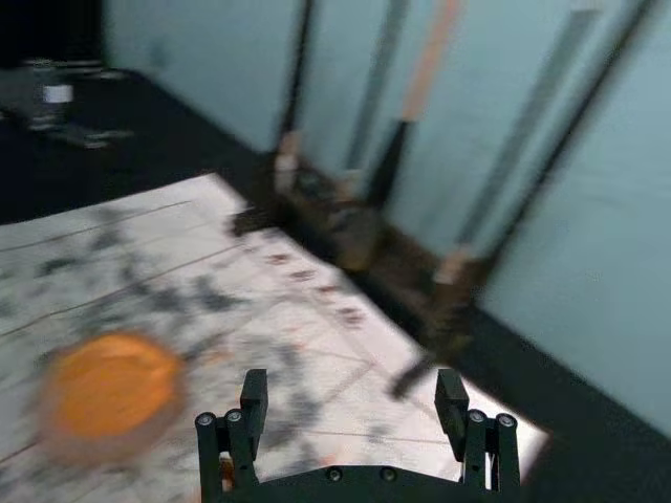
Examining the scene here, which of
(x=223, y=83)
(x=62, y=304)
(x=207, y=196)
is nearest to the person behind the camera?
(x=62, y=304)

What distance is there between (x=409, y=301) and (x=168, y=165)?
384mm

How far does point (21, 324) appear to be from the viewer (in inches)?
12.81

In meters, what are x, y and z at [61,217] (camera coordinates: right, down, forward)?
(-0.286, -0.036, 0.432)

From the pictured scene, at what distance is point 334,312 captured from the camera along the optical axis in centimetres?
39.8

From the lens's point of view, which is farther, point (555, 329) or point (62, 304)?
point (555, 329)

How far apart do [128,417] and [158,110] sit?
0.555 m

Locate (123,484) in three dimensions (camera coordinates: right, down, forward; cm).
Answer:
(-13.0, 14.5, 25.4)

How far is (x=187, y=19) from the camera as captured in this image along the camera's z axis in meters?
0.673

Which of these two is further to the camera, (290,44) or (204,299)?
(290,44)

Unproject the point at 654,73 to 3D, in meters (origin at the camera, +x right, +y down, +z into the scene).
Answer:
(0.239, -0.132, 0.304)

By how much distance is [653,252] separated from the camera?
33.7 cm

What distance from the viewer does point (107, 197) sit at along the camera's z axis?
474mm

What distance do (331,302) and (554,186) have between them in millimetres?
233

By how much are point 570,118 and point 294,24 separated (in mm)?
410

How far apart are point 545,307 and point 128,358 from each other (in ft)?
1.252

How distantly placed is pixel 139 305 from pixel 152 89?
533mm

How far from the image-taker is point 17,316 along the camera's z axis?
32.9 cm

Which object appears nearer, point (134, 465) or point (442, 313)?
point (134, 465)

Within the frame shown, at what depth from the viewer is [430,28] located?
1.341 feet

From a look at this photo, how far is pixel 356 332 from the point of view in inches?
15.28

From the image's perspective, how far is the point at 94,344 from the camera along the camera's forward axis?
0.310 m

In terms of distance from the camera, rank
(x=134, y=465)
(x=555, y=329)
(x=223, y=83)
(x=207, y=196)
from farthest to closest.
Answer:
(x=223, y=83)
(x=207, y=196)
(x=555, y=329)
(x=134, y=465)
